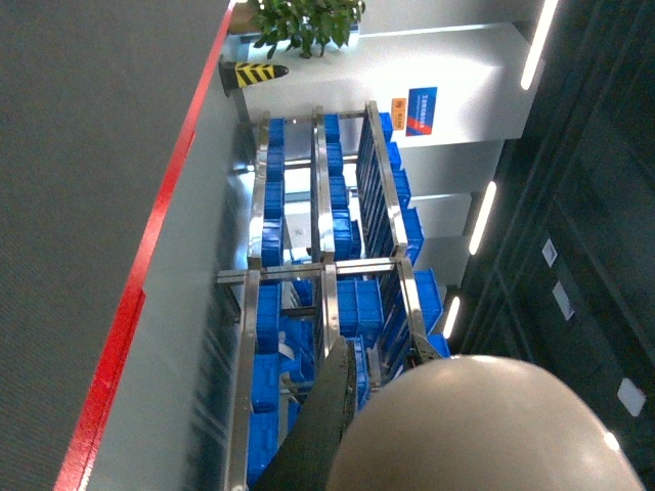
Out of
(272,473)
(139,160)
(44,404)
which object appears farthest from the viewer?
(139,160)

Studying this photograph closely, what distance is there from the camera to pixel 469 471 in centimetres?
6.7

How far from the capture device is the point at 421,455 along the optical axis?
71 mm

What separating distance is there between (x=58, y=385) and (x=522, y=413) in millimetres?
275

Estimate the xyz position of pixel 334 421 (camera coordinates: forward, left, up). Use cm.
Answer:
(7.8, 0.1, -3.2)

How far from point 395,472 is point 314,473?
15 mm

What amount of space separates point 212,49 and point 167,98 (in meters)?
0.255

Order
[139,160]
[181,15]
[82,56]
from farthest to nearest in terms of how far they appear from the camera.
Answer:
[181,15] > [139,160] > [82,56]

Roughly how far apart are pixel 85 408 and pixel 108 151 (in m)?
0.198

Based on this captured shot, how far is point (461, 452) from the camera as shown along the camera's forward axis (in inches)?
2.73

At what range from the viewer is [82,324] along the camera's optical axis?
0.277 m

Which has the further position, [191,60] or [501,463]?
[191,60]

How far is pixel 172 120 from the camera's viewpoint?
1.566 ft

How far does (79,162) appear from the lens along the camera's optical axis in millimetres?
294

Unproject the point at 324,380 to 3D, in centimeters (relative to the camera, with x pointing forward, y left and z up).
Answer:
(9.2, 0.3, -2.8)

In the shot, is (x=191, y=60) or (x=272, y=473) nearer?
(x=272, y=473)

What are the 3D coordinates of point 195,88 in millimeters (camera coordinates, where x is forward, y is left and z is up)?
(569, 198, 231)

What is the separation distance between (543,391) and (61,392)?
27.8 centimetres

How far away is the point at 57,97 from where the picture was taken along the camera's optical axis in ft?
0.911

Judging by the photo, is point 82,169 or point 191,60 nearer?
point 82,169

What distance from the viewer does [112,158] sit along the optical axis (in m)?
0.339

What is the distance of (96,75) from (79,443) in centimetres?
27.7

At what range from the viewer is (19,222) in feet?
0.766
